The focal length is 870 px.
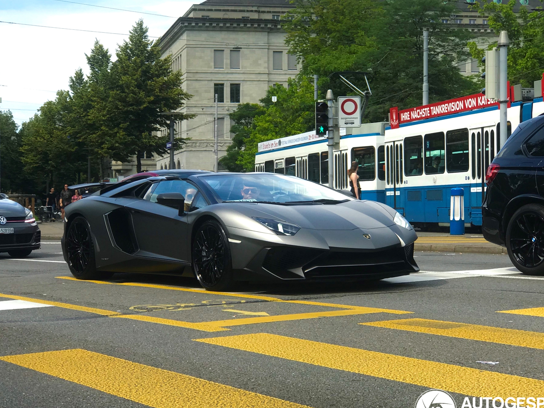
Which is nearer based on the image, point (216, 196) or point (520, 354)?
point (520, 354)

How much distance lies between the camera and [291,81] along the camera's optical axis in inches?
2586

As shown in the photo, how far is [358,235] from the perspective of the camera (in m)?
7.65

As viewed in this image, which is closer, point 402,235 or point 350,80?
point 402,235

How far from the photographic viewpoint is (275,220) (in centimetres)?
762

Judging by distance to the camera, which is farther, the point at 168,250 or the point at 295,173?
the point at 295,173

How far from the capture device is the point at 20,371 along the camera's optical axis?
4491 mm

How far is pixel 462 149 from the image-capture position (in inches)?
884

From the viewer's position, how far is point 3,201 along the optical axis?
15.2 m

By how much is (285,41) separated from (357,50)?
1023 centimetres

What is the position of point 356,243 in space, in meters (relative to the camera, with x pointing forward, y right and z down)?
(7.56, 0.74, 0.34)

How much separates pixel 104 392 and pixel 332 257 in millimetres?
3789

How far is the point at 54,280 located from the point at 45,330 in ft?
13.8

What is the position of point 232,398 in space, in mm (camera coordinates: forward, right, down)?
(3742, -173, 839)

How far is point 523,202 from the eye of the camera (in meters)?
9.26

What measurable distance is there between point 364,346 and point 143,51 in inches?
2018

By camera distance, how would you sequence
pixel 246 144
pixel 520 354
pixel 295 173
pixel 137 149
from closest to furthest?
pixel 520 354
pixel 295 173
pixel 137 149
pixel 246 144

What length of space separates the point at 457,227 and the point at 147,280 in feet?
41.2

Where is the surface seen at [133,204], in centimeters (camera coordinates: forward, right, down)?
(928, -149, 1)

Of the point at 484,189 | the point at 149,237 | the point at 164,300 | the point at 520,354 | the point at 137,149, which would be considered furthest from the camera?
the point at 137,149

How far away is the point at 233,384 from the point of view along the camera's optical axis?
4.03m

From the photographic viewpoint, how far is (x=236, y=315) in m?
6.37

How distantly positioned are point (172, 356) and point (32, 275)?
658 centimetres
